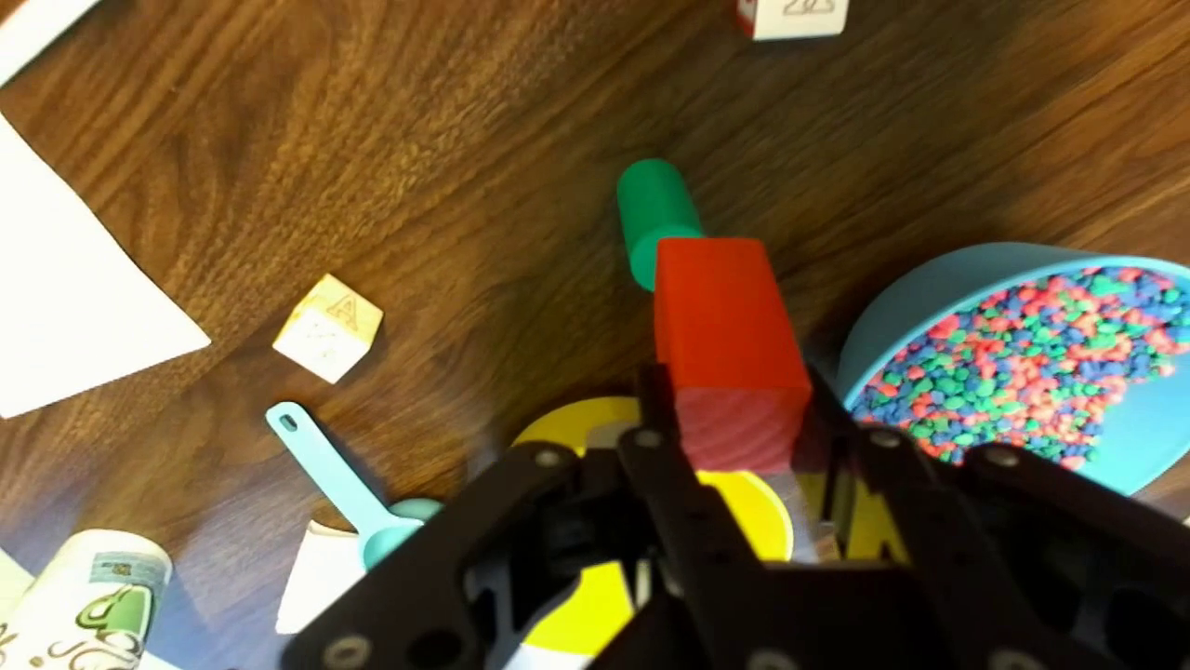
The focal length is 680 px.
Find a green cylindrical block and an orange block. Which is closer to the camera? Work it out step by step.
Green cylindrical block: at (658, 215), depth ~ 24.2 cm
Orange block: at (729, 352), depth ~ 15.1 cm
Comparison: 15.1 < 24.2
Closer to the camera: orange block
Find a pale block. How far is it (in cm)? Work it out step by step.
Position in the image: (328, 331)
Edge pixels: (306, 368), (355, 292)
Apparent size = sqrt((355 - 306)**2 + (368 - 292)**2) = 90 px
Physical size ~ 3.9 cm
Distance = focal length * physical size / apparent size = 680 * 3.9 / 90 = 29.5 cm
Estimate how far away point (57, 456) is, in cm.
36.7
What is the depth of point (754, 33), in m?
0.227
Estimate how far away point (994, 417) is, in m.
0.330
